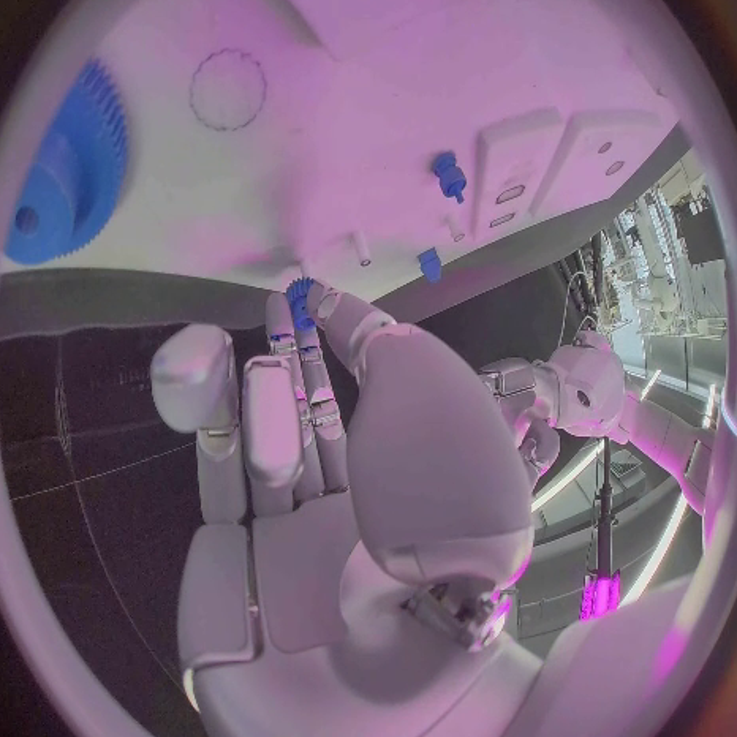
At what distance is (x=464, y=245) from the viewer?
0.206m

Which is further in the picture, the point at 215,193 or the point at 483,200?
the point at 483,200

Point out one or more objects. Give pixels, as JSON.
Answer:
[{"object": "large blue gear", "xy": [62, 168]}]

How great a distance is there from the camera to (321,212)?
0.101 m

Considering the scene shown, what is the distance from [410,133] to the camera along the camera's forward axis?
2.75 inches

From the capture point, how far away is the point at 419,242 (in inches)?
6.84

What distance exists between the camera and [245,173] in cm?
6.1

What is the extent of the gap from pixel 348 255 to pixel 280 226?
0.066 metres

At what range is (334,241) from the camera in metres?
0.131

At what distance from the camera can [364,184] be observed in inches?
3.64

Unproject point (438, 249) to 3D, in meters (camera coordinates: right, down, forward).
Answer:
(0.072, -0.097, 0.197)

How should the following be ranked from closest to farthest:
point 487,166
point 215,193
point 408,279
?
point 215,193
point 487,166
point 408,279

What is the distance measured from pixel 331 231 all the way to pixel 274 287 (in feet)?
0.208

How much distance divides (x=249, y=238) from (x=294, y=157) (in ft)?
0.154

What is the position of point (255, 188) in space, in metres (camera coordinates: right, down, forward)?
(-0.047, -0.061, 0.070)

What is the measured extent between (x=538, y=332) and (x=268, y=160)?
794 mm

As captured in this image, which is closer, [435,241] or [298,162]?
[298,162]

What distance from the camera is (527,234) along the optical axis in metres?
0.216
